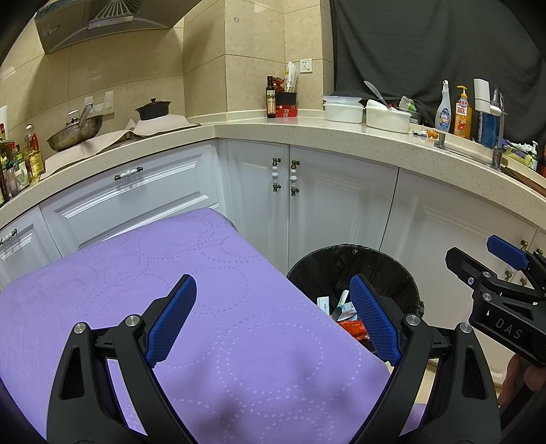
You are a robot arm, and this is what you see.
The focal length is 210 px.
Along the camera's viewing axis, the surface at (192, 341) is 8.1 inches out.
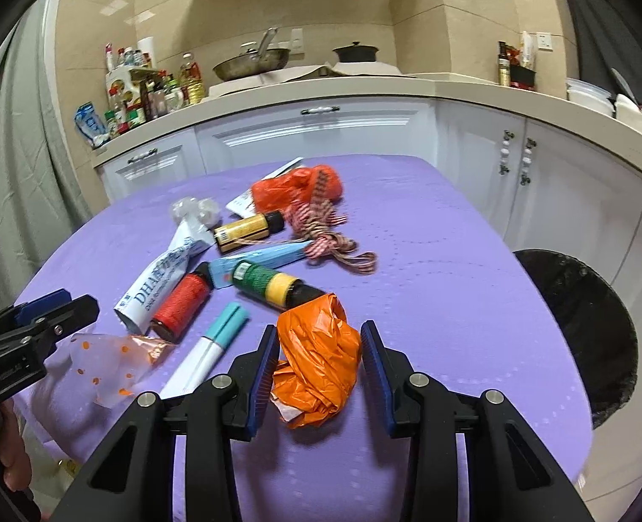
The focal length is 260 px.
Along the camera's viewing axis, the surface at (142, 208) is 16.4 inches out.
